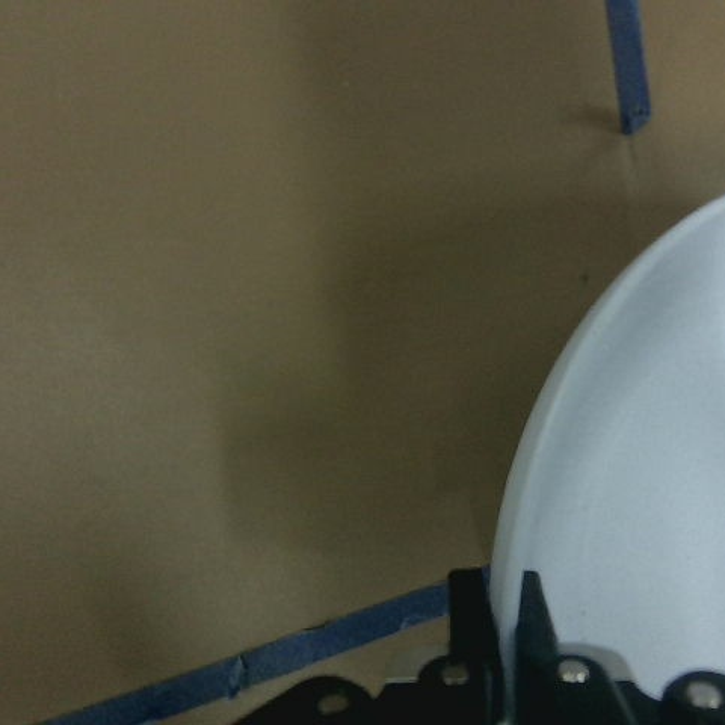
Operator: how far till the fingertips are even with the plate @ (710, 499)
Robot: 4 centimetres
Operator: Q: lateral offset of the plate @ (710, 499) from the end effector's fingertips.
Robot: 7 centimetres right
